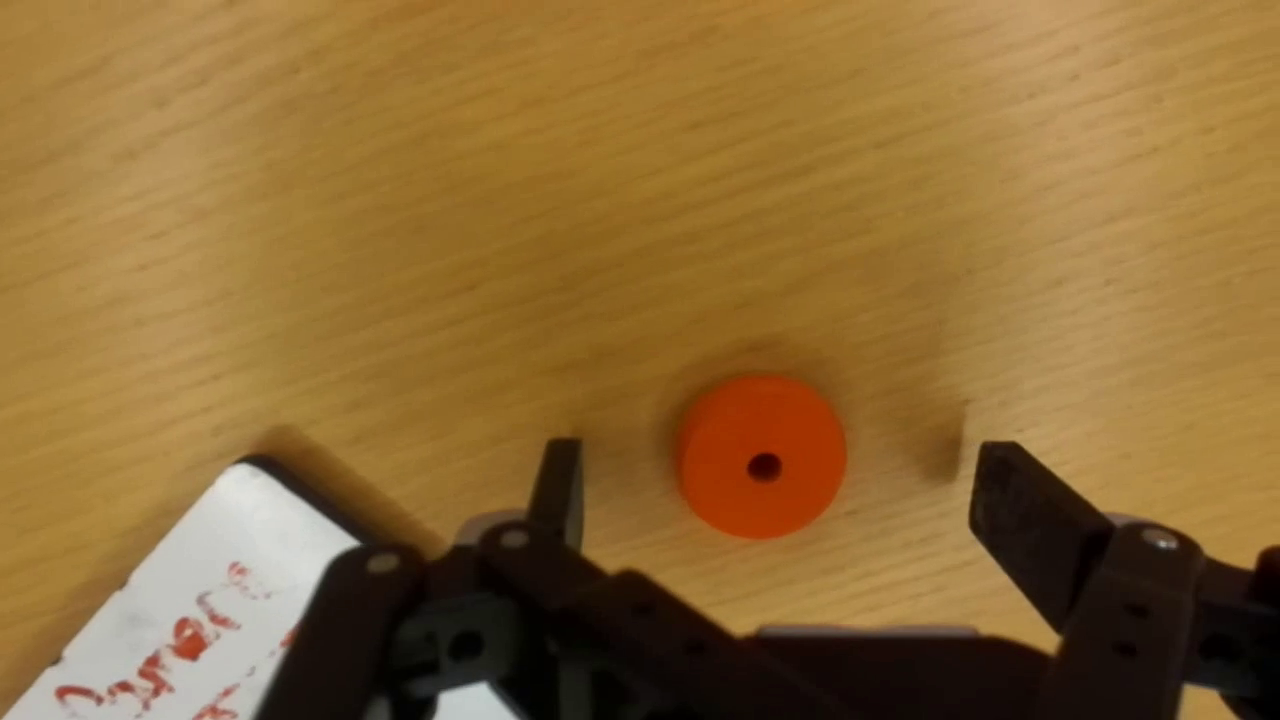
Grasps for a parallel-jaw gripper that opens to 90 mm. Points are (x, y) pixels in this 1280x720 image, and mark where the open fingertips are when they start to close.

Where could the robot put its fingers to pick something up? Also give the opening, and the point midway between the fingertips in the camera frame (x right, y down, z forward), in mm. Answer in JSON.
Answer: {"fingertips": [[634, 499], [882, 397]], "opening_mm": 60, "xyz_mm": [25, 19, 164]}

